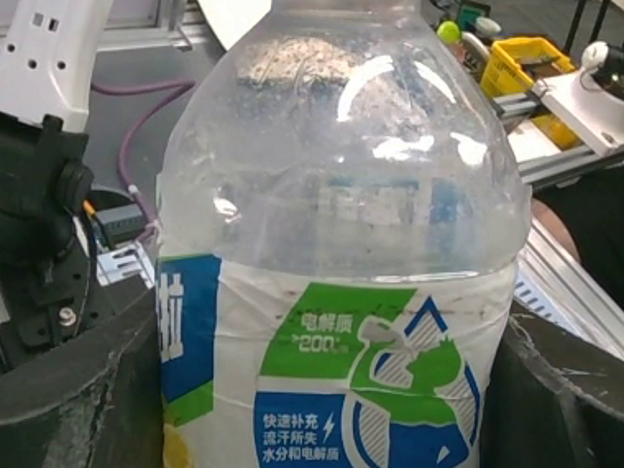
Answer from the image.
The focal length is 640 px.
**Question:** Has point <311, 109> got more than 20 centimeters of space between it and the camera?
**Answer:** No

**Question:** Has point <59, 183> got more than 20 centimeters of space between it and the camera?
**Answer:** Yes

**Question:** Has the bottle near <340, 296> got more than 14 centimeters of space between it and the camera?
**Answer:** No

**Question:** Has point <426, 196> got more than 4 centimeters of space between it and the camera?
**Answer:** Yes

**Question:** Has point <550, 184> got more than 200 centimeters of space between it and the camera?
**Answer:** No

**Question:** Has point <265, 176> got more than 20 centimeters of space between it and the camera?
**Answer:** No

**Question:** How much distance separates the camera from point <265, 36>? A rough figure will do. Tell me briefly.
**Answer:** 11 centimeters, roughly.

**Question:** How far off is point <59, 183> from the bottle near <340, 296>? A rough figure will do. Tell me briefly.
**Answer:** Just about 41 centimeters.

